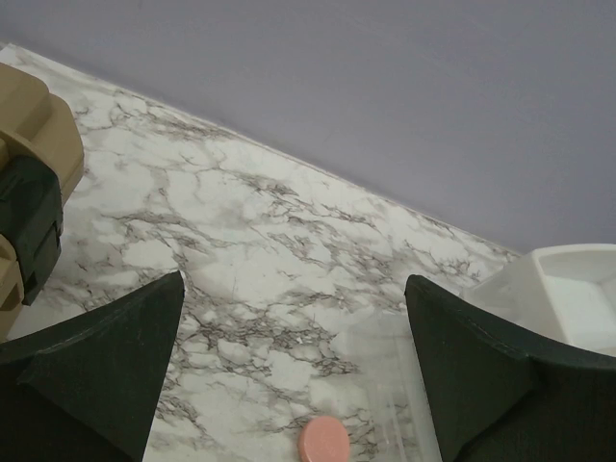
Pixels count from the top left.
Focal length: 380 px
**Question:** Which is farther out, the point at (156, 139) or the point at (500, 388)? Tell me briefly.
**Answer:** Farther: the point at (156, 139)

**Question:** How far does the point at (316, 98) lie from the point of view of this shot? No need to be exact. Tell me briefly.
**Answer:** Roughly 56 cm from the viewpoint.

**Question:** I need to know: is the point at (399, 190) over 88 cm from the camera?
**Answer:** no

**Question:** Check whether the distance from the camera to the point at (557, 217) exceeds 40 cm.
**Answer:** yes

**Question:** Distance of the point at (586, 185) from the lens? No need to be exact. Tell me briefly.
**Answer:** That's 66 cm.

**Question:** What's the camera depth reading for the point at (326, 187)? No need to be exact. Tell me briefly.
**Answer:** About 64 cm from the camera.

